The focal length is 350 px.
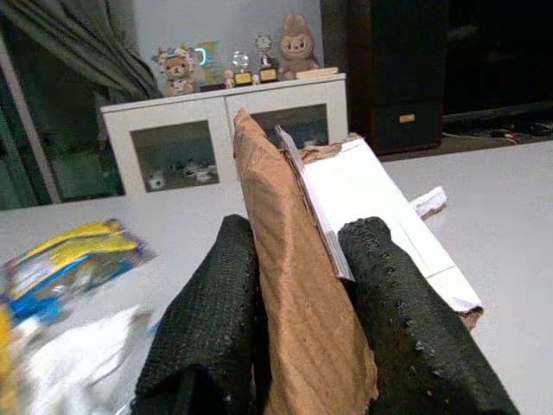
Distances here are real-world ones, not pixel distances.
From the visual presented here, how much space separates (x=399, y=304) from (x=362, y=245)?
0.78 inches

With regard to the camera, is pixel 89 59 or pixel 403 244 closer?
pixel 403 244

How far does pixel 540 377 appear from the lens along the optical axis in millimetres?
215

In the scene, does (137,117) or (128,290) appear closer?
(128,290)

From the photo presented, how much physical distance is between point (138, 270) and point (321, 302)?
40.2 centimetres

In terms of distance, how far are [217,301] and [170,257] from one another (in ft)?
1.325

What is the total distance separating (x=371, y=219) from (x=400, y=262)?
0.027 metres

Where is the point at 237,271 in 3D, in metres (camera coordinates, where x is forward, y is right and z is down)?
(0.069, -0.008, 0.013)

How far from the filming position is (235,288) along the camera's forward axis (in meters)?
0.065

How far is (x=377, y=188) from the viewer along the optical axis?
0.145 metres

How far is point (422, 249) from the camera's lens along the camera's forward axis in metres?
0.112

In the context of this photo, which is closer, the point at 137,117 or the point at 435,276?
the point at 435,276

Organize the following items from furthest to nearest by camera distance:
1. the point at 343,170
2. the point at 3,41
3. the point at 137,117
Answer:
1. the point at 3,41
2. the point at 137,117
3. the point at 343,170

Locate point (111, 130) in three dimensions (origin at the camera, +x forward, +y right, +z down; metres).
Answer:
(1.041, -0.499, -0.221)

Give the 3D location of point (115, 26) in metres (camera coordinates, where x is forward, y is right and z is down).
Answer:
(1.202, -0.563, -0.614)

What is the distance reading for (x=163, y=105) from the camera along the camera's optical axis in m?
1.030

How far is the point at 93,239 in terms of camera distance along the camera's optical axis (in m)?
0.410

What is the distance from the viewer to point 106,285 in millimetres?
395

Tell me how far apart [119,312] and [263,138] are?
305 mm

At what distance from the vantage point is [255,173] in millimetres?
83

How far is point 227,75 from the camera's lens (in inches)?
48.89

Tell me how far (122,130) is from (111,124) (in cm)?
3.5

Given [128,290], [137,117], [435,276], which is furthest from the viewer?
[137,117]
